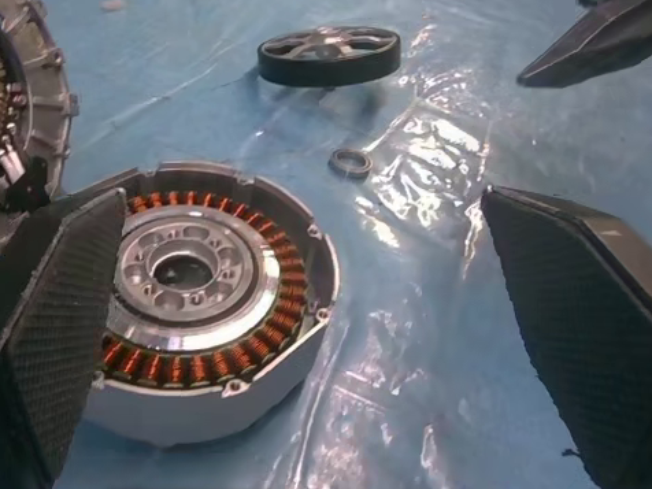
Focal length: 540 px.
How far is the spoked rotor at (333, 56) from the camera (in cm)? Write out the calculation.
True span ~ 7.9 cm
Edges: (258, 56), (400, 56)
Span in pixels = 400 - 258 = 142 px
Distance = focal length * true span / span in pixels = 540 * 7.9 / 142 = 30.0 cm
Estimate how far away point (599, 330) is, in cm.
7.0
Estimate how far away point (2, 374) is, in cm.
6.0
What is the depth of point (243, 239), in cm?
17.9
